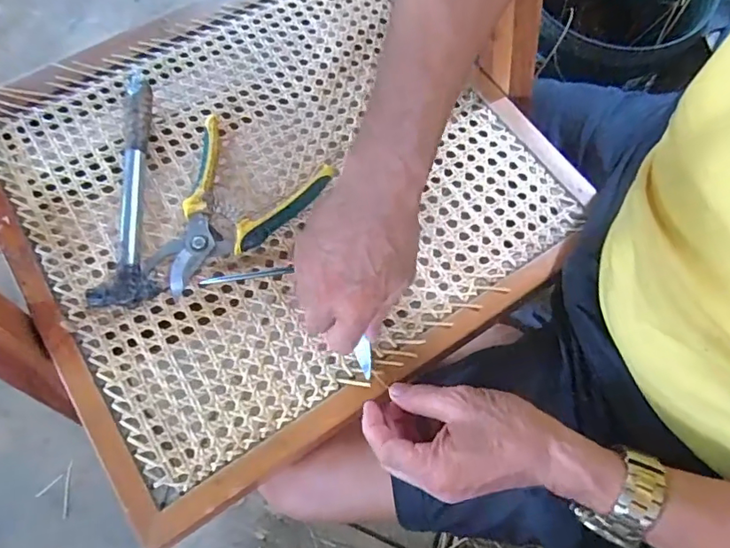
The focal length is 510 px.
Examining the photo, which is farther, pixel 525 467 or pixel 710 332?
pixel 525 467

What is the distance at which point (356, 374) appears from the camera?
44.1 cm

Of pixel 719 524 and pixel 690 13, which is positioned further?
pixel 690 13

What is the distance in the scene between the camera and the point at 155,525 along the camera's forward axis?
1.298 ft

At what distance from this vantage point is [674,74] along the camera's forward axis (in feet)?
2.580

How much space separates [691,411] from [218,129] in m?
0.471

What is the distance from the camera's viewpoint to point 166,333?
1.473 ft

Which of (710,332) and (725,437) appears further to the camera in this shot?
(725,437)

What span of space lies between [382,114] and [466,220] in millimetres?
182

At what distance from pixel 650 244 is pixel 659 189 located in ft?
0.129

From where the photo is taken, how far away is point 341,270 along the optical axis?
363 mm

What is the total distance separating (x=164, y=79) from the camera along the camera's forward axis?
544 millimetres

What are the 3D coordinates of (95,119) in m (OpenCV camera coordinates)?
(-0.276, -0.158, 0.525)

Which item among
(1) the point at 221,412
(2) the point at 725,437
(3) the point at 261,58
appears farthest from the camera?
(3) the point at 261,58

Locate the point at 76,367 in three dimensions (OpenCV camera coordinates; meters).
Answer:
(-0.245, 0.079, 0.435)

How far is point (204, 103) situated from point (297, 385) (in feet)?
1.027

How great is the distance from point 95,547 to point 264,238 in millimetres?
637

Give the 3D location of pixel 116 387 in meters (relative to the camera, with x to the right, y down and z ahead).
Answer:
(-0.209, 0.095, 0.431)

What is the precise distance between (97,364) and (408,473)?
0.911 ft

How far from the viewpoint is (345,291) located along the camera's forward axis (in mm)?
363

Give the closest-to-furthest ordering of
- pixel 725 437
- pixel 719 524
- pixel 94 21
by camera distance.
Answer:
pixel 719 524 → pixel 725 437 → pixel 94 21

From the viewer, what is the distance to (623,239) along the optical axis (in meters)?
0.386

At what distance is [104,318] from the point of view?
452 mm
